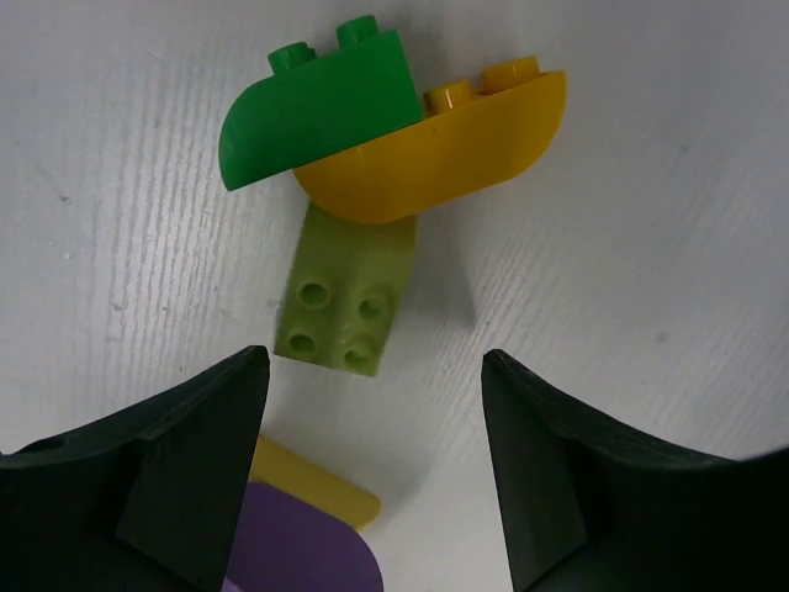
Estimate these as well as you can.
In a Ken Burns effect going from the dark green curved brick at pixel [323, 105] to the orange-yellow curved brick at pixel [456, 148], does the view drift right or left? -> Right
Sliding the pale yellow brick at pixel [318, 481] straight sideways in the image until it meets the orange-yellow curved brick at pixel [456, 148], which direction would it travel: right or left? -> Right
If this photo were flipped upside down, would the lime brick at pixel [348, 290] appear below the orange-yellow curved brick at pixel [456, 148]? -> No
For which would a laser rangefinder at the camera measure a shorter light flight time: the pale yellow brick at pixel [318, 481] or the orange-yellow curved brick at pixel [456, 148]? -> The orange-yellow curved brick
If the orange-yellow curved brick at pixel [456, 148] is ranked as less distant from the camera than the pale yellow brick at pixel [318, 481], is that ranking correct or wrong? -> Correct
